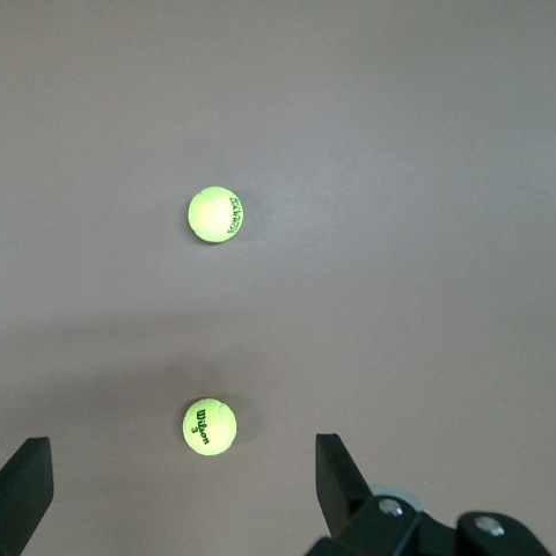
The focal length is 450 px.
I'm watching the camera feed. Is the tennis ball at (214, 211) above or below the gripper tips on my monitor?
The tennis ball at (214, 211) appears above the gripper tips in the camera image.

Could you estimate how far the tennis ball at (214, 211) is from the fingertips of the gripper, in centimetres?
Around 38.6 centimetres to the tennis ball at (214, 211).

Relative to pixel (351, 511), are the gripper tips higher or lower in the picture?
In the picture, the gripper tips appear higher than pixel (351, 511).

